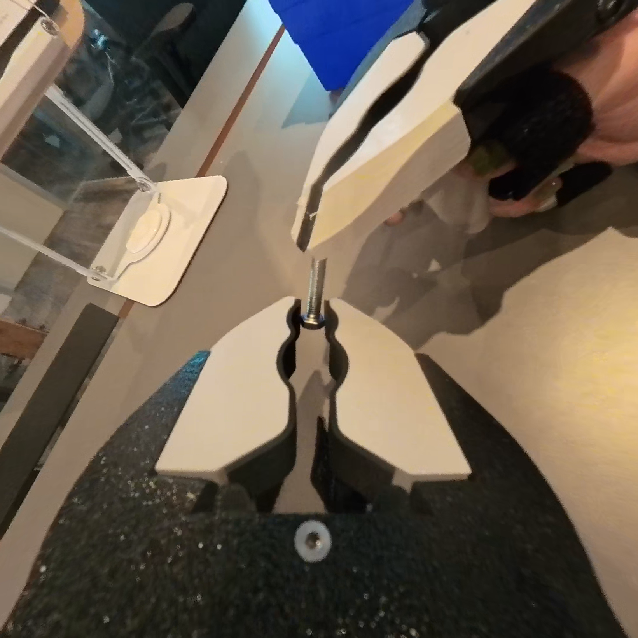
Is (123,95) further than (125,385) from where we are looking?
Yes

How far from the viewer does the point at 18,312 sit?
2.57 m

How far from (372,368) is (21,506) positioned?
1.374 feet

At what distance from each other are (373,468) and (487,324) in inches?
5.10

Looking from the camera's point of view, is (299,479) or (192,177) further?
(192,177)

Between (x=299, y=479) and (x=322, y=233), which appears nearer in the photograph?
(x=322, y=233)

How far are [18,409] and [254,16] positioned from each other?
0.69m

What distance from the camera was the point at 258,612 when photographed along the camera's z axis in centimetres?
4.2

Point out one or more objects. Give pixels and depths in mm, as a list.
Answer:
- grey table (562, 374): 144 mm
- black strip (41, 414): 355 mm
- blue bin (340, 10): 246 mm

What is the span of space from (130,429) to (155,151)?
2.96 metres

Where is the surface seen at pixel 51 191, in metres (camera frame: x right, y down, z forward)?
(-2.701, -1.272, 3.088)

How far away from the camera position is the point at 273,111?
0.37 meters

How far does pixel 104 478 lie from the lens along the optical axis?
2.36 inches

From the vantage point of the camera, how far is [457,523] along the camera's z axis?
2.20 inches

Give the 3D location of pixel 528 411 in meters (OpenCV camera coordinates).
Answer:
(0.095, 0.042, 0.144)

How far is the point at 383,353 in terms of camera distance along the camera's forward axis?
3.77 inches

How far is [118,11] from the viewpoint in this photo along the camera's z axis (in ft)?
2.66

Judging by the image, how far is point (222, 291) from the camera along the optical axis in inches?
11.18
